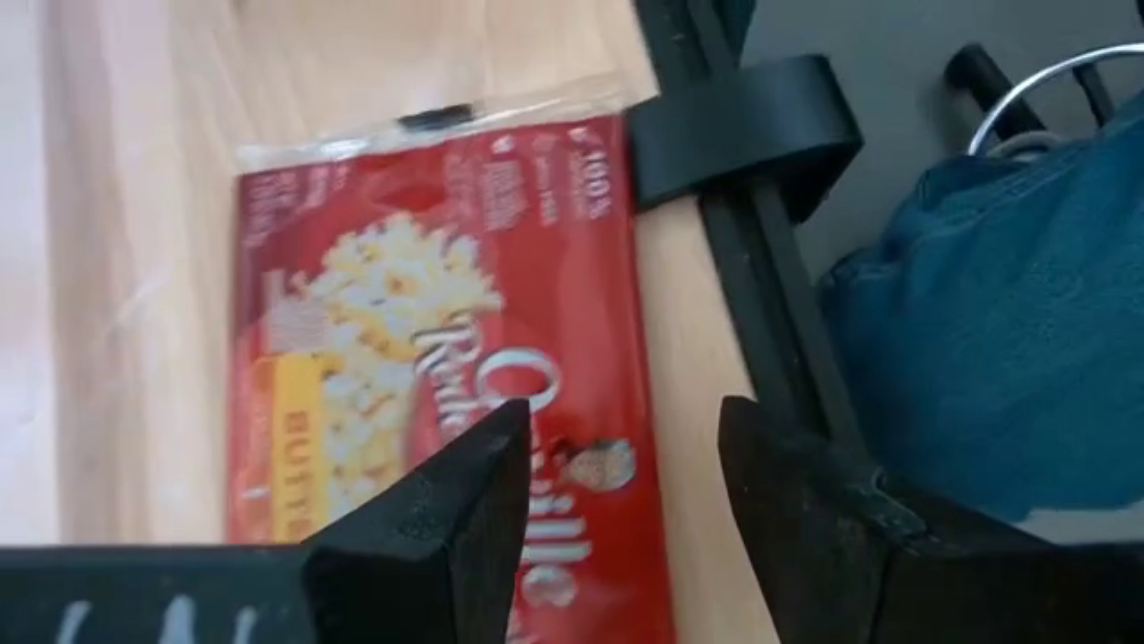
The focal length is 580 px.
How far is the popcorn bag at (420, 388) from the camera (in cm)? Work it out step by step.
Actual size ≈ 9.8 cm
Endpoints: (234, 407), (645, 367)
Size in the image = √((645 - 234)² + (407 - 367)²) = 413 px
Distance = focal length × actual size / size in the image = 580 × 9.8 / 413 = 13.8 cm
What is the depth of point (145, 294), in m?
0.163
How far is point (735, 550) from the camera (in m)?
0.129
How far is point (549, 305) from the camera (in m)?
0.129
